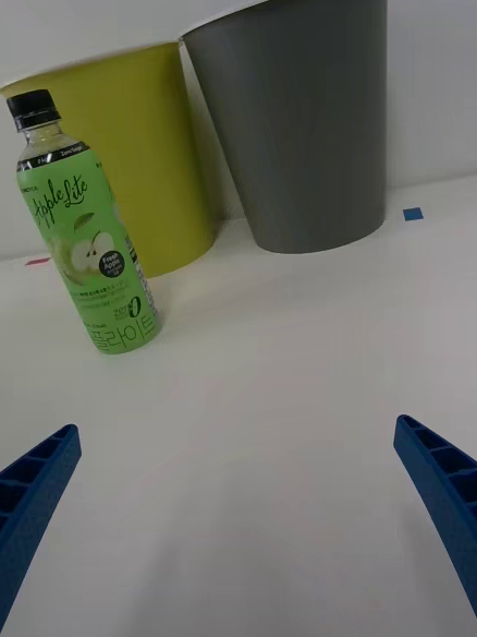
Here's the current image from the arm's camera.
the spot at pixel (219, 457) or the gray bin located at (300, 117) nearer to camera The spot at pixel (219, 457).
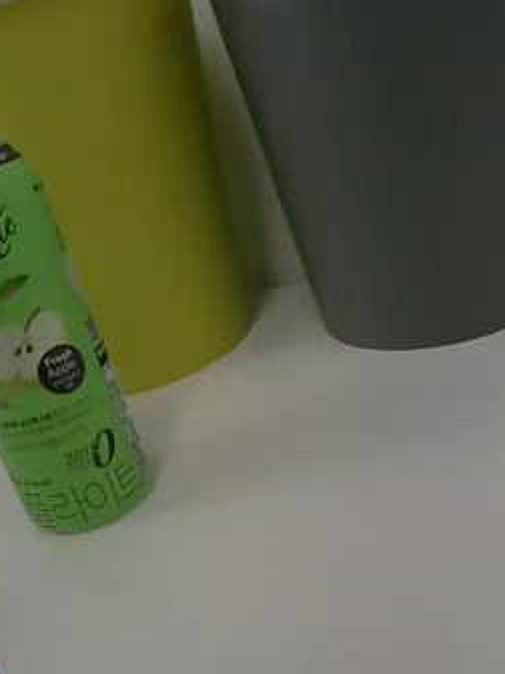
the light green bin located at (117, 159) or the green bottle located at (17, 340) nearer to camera The green bottle.
